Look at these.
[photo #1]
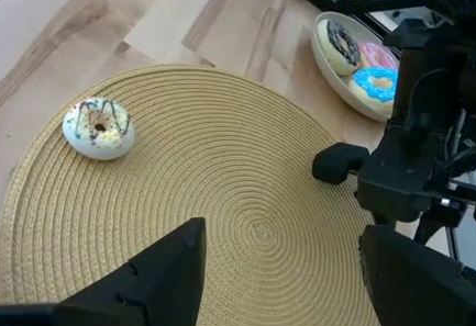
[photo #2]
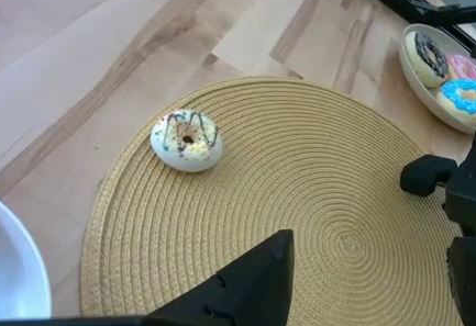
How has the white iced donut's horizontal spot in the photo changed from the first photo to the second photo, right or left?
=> right
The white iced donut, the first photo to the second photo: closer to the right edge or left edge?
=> right edge
